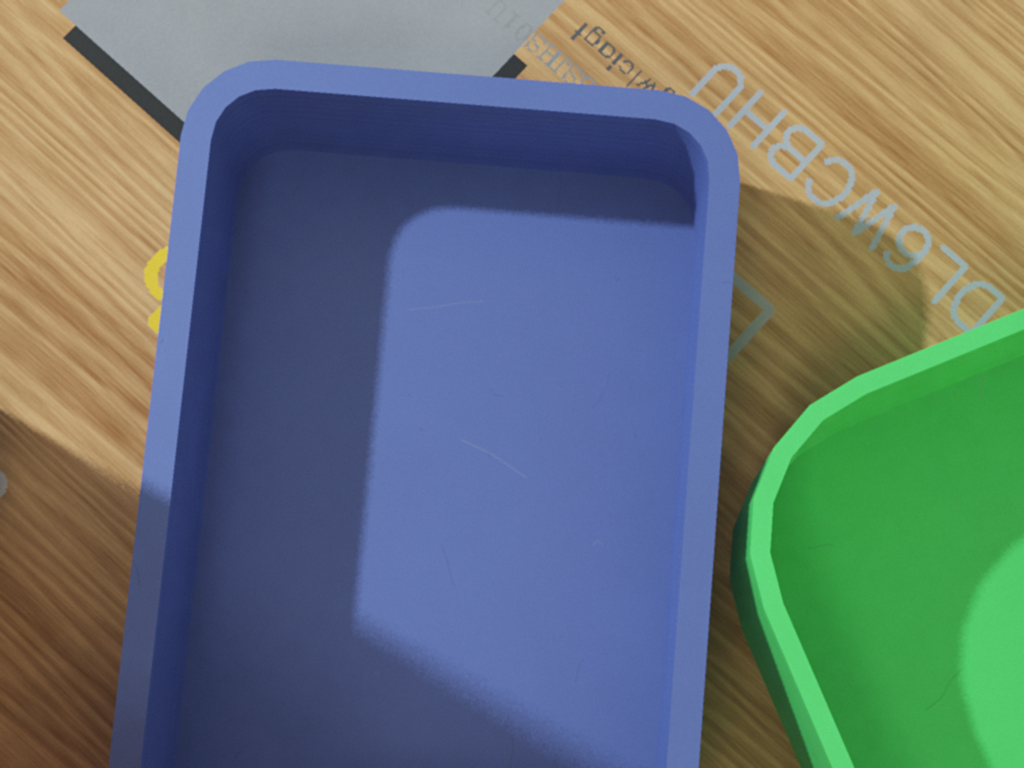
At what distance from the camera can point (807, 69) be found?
52.6cm

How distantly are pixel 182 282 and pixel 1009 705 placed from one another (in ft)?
0.621

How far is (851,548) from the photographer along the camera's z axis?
0.504m

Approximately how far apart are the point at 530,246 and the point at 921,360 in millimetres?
94

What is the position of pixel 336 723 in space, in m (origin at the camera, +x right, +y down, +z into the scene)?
(-0.036, 0.070, 0.498)

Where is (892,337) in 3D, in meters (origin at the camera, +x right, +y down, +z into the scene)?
(0.081, -0.010, 0.515)

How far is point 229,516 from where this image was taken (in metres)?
0.506

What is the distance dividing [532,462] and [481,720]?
5.5 cm

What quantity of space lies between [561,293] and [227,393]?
74mm

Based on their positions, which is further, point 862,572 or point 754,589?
point 862,572

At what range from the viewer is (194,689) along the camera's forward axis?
49.9 centimetres

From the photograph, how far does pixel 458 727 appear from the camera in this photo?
498mm

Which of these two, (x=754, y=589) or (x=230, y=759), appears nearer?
(x=754, y=589)

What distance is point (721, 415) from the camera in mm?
465

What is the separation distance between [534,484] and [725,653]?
0.053 metres

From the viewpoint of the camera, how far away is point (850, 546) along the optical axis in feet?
1.653

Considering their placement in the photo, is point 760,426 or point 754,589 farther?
point 760,426

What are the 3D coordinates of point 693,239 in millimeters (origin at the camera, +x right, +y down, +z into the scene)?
(39, -31, 516)

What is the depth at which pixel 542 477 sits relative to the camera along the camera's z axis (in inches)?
19.96

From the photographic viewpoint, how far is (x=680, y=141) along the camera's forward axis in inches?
19.06

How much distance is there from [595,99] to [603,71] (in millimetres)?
51
